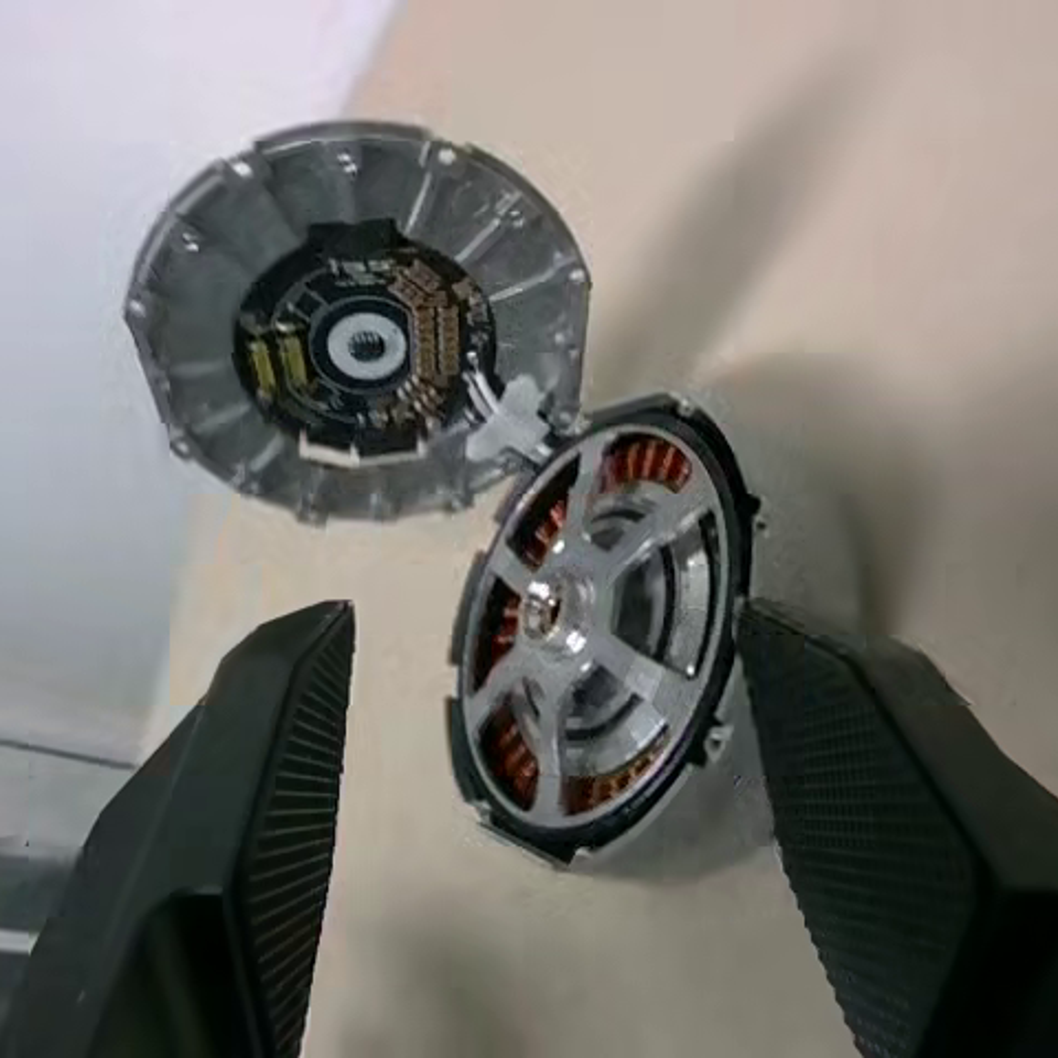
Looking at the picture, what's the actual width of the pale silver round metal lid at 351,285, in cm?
8.7 centimetres.

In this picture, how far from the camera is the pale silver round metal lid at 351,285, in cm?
16.9 centimetres.

